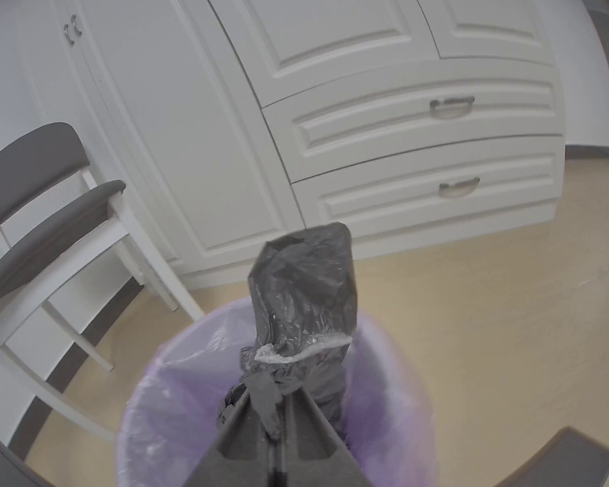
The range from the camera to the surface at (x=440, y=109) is 38.2 cm.
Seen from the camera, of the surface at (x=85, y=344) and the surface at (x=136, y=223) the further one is the surface at (x=85, y=344).
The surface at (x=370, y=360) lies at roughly 12.4 cm from the camera.
